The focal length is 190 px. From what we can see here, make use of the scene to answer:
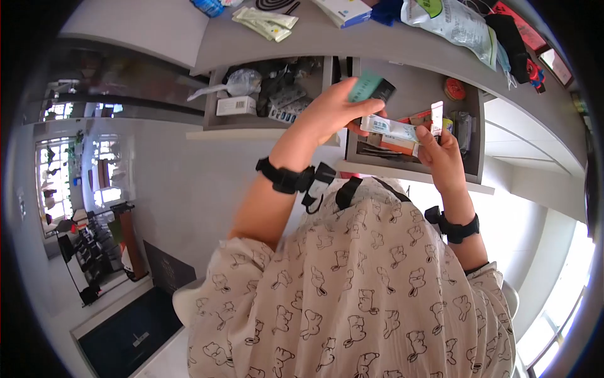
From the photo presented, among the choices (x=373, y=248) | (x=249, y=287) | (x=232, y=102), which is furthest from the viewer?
(x=232, y=102)

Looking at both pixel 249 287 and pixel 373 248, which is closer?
pixel 249 287

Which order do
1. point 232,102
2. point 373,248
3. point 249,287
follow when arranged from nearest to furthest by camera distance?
point 249,287 < point 373,248 < point 232,102

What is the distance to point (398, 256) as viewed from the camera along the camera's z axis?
21.2cm

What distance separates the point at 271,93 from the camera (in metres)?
0.455

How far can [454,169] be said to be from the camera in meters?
0.215

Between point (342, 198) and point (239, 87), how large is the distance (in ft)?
1.192

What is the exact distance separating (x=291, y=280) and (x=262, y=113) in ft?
1.402

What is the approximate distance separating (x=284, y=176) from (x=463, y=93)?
51.0cm

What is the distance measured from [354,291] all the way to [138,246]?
298.1 cm

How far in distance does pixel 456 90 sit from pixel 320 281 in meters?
0.547

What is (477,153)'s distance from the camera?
12.21 inches

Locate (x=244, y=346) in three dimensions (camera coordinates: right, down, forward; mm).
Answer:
(-52, 130, 121)

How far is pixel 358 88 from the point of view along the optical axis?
0.778ft

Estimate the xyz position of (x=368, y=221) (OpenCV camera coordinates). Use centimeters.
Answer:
(8.8, 3.6, 25.5)

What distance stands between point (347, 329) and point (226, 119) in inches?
20.81

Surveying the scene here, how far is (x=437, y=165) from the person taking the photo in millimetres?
231

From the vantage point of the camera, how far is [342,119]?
22.9 centimetres

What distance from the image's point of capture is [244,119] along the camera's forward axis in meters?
0.475

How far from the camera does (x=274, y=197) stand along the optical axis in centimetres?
27.2

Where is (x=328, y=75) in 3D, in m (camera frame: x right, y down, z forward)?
(0.049, -0.257, 0.356)

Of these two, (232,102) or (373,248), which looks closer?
(373,248)

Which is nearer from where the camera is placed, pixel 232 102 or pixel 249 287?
pixel 249 287
